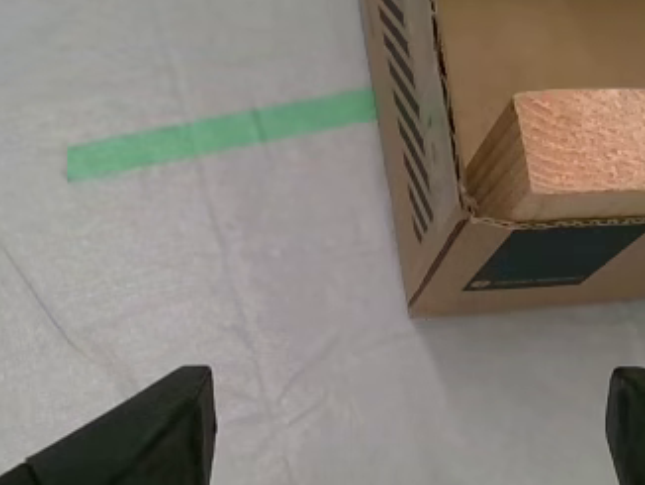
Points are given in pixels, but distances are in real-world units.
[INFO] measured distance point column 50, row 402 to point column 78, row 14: 8 inches
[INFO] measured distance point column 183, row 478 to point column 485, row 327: 11 inches
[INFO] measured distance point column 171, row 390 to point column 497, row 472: 10 inches
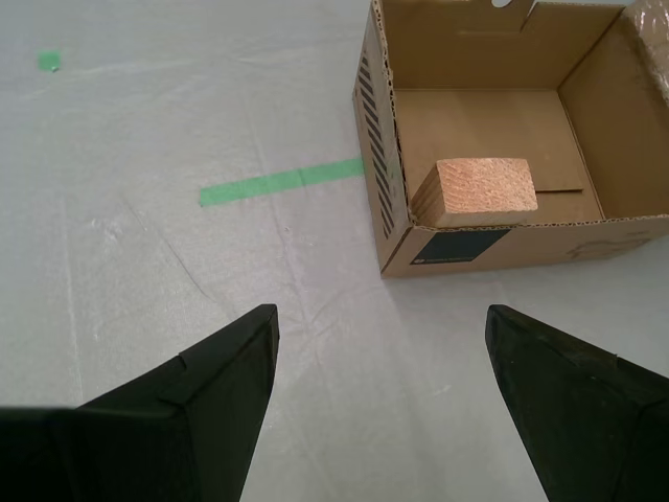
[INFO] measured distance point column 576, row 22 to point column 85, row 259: 18 inches
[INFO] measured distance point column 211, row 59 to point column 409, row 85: 8 inches
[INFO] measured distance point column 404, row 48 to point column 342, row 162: 5 inches
